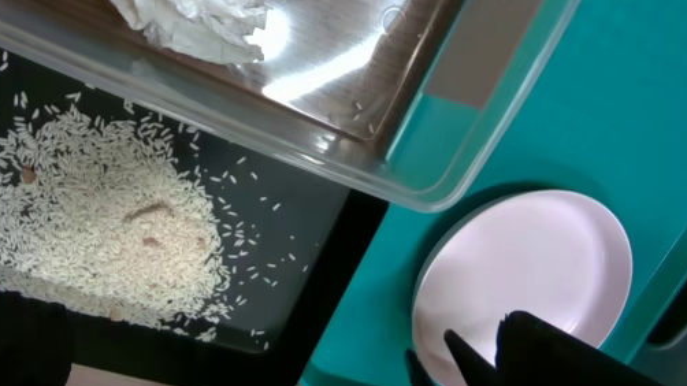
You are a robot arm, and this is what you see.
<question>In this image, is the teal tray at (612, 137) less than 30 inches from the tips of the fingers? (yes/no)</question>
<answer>yes</answer>
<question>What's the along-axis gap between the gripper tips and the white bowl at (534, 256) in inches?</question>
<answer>8.6 inches</answer>
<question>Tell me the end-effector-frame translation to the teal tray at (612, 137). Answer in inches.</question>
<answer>right by 9.9 inches, then down by 2.1 inches, then forward by 9.8 inches</answer>
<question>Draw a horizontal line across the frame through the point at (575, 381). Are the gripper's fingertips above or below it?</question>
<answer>above</answer>
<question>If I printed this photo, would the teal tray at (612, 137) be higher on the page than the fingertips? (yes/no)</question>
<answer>yes</answer>
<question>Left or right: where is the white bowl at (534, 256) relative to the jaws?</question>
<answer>right</answer>
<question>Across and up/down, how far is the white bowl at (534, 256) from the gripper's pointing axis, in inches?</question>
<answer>right by 7.8 inches, then down by 5.7 inches</answer>
